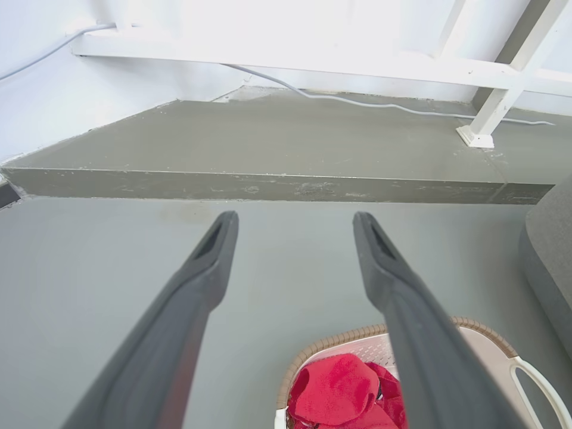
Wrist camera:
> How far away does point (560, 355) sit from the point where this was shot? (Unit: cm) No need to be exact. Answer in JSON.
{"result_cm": 47}
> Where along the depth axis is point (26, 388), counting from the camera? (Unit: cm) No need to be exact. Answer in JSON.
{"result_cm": 37}
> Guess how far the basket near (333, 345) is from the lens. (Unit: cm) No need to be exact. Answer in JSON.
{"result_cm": 32}
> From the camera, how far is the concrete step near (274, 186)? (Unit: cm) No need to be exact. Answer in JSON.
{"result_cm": 58}
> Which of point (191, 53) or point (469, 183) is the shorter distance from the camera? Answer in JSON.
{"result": "point (191, 53)"}
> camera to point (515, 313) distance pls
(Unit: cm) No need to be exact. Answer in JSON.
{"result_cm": 51}
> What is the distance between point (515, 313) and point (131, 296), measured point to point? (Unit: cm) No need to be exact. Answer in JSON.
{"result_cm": 66}
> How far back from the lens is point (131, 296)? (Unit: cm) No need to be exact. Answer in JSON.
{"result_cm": 46}
